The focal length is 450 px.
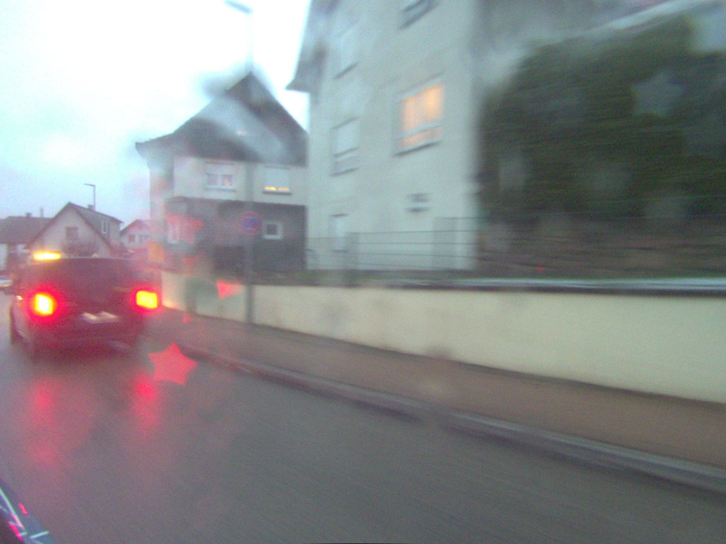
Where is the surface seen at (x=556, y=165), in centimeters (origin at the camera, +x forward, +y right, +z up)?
(760, 323, 173)

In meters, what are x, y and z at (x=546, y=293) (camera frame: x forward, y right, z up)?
(5.89, 2.38, -0.28)

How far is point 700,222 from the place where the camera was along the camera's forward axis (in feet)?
21.2

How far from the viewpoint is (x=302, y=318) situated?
1023 cm

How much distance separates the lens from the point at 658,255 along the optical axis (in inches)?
266

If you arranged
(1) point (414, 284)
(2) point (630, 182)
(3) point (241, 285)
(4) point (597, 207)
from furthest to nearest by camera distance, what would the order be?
1. (3) point (241, 285)
2. (1) point (414, 284)
3. (4) point (597, 207)
4. (2) point (630, 182)

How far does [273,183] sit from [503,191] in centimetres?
1860

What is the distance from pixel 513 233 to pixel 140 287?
686 centimetres

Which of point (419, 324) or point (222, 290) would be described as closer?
point (419, 324)

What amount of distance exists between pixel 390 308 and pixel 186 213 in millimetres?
10944

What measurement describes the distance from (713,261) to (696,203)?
817 mm

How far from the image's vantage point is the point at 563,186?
7555 millimetres

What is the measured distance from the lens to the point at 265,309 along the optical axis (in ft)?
38.1

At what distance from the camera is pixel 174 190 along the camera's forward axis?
2322 centimetres

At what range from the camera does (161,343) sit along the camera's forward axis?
806 cm

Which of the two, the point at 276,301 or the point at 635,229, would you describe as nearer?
the point at 635,229

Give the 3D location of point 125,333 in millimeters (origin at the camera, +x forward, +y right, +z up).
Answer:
(7651, -4021, -1016)

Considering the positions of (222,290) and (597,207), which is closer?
(597,207)

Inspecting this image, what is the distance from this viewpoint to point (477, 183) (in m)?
8.99

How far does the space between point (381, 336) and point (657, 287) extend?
4.33m

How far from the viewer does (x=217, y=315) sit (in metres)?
13.9

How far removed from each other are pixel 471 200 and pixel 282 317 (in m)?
5.13

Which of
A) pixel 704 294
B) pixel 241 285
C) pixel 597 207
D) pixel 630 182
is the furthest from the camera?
pixel 241 285
